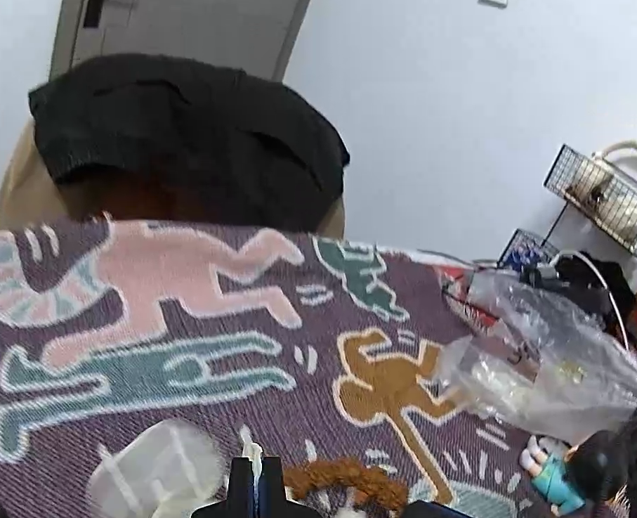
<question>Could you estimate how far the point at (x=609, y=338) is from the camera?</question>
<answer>It's 40.7 cm away.</answer>
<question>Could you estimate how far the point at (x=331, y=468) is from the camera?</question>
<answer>It's 25.3 cm away.</answer>
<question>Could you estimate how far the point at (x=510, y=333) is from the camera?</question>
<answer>It's 43.4 cm away.</answer>
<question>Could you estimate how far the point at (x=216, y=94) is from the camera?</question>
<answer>It's 59.7 cm away.</answer>
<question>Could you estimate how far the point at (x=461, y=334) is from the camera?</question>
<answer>It's 50.5 cm away.</answer>
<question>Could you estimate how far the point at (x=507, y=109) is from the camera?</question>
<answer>It's 93.4 cm away.</answer>
